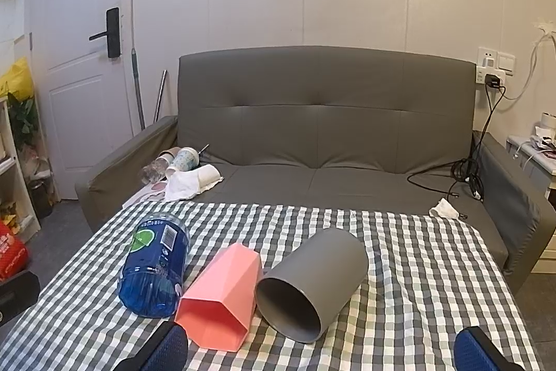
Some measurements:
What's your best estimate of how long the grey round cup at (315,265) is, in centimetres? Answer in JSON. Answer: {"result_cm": 11.5}
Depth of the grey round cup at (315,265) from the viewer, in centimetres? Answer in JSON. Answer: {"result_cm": 26.7}
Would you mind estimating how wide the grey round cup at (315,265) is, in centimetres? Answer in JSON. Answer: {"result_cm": 6.5}
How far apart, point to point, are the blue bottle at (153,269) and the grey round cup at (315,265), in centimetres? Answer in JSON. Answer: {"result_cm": 14.8}
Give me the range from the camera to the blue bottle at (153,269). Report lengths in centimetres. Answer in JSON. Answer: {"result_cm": 26.2}
